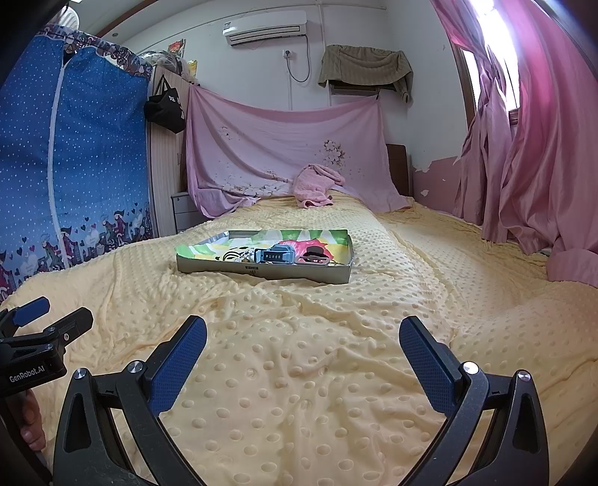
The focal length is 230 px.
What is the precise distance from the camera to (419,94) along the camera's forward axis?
1331 mm

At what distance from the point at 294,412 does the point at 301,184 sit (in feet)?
4.54

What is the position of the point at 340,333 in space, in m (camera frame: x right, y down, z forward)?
(0.046, 0.093, 0.252)

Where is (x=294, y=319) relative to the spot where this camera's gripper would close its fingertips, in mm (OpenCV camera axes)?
(-8, 44, 142)

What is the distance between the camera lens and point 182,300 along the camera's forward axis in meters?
0.31

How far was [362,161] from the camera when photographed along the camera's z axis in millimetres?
1739

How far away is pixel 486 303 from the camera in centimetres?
36.1

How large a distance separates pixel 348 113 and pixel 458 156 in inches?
40.88

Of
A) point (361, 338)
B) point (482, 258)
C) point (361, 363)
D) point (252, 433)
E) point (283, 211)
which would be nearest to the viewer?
point (252, 433)

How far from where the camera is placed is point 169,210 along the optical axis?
1.51m

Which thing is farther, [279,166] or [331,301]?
[279,166]

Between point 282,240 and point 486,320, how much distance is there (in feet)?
1.69

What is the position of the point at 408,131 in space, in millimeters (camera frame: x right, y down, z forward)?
(965, -1080, 1681)

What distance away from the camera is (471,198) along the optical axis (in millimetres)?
858

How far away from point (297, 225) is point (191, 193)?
1.04 meters

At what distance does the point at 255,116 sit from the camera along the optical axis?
170.1cm

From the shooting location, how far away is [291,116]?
1.72m

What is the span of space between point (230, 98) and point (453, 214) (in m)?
1.99

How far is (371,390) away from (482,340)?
0.17 m

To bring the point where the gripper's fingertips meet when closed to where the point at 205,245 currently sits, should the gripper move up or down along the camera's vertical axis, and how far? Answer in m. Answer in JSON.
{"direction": "up", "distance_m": 0.055}

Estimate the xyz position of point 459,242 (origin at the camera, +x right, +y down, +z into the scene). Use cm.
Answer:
(61.8, -3.9, 73.9)

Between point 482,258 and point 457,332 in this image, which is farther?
point 482,258

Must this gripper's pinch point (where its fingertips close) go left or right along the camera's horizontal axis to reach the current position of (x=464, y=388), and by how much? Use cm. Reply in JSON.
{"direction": "right", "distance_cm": 5.6}

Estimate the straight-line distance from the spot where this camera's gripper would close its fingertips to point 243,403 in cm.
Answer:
10.7

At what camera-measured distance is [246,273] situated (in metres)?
0.39

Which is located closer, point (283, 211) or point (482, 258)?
point (482, 258)

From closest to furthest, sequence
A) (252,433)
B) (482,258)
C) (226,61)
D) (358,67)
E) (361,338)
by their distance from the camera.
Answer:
1. (252,433)
2. (361,338)
3. (482,258)
4. (358,67)
5. (226,61)
